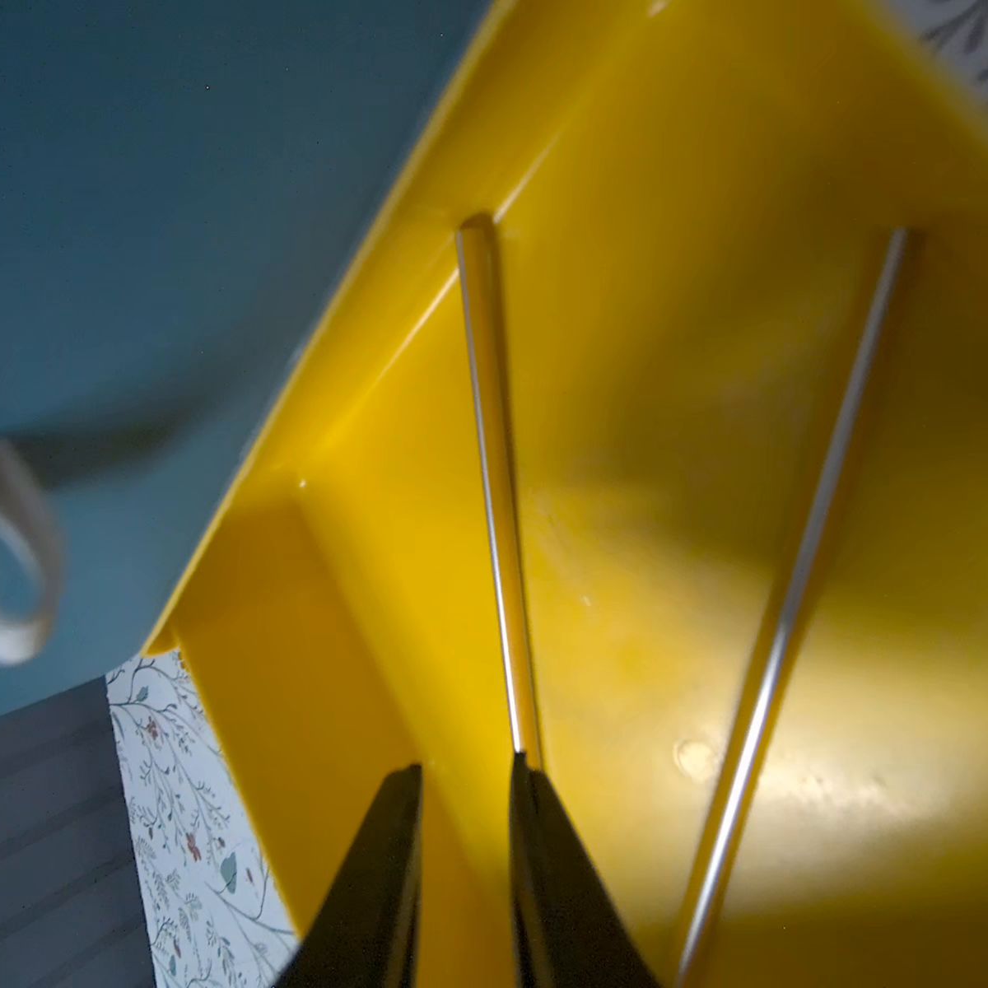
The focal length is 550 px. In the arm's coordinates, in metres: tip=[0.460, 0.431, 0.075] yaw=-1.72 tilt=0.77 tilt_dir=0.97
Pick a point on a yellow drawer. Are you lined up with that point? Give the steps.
Yellow drawer: at (987, 643)
Where the gripper would land, going straight down: (620, 679)
Error right in the picture ≈ 0.064 m
Error up in the picture ≈ 0.027 m
Picture right, in the arm's axes = (cos(yaw), sin(yaw)) = (cos(-1.72), sin(-1.72)) = (-0.149, -0.989)
Picture up, in the arm's axes = (-sin(yaw), cos(yaw)) = (0.989, -0.149)
Move = error right · picture right + error up · picture up = 0.064 · (-0.149, -0.989) + 0.027 · (0.989, -0.149) = (0.017, -0.067) m
Goal = tip + move = (0.460, 0.431) + (0.017, -0.067) = (0.477, 0.364) m
Length of the move = √(0.017² + (-0.067)²) = 0.069 m
Lined up (within 0.02 m)? 0.069 ≥ 0.02, so no
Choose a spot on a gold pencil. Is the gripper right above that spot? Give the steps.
Gold pencil: at (494, 512)
Where the gripper would land, going straight down: (620, 679)
Error right in the picture ≈ -0.035 m
Error up in the picture ≈ 0.035 m
Picture right, in the arm's axes = (cos(yaw), sin(yaw)) = (cos(-1.72), sin(-1.72)) = (-0.149, -0.989)
Picture up, in the arm's axes = (-sin(yaw), cos(yaw)) = (0.989, -0.149)
Move = error right · picture right + error up · picture up = -0.035 · (-0.149, -0.989) + 0.035 · (0.989, -0.149) = (0.040, 0.029) m
Goal = tip + move = (0.460, 0.431) + (0.040, 0.029) = (0.500, 0.460) m
Length of the move = √(0.040² + 0.029²) = 0.049 m
Lined up (within 0.02 m)? 0.049 ≥ 0.02, so no
